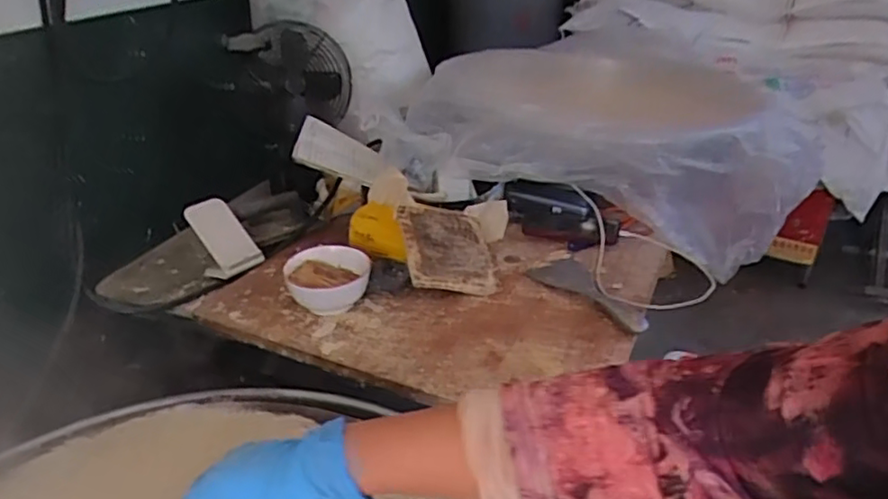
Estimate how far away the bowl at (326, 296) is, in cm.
90.1
